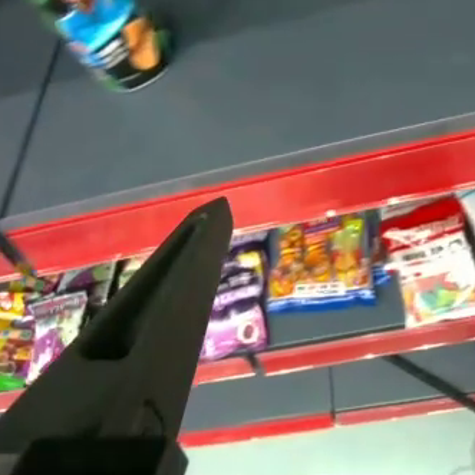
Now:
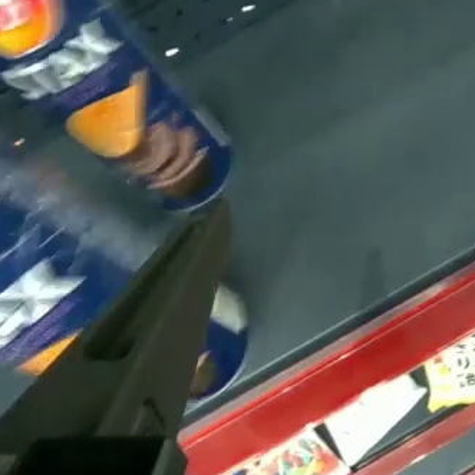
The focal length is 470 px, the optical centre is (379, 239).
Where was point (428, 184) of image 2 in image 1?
out of view
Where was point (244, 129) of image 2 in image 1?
out of view
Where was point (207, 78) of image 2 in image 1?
out of view
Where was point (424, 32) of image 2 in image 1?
out of view
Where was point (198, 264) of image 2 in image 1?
on the gripper
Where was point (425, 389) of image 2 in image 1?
out of view
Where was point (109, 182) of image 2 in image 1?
out of view
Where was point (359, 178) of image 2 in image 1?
out of view
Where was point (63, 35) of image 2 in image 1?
out of view
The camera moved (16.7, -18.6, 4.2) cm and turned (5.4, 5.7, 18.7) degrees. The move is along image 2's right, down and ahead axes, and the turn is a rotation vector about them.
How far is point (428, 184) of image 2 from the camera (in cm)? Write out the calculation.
In image 1: out of view, so can't triangulate
Estimated depth ≈ 27.9 cm
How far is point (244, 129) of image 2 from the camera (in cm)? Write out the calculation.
In image 1: out of view, so can't triangulate
Estimated depth ≈ 34.4 cm
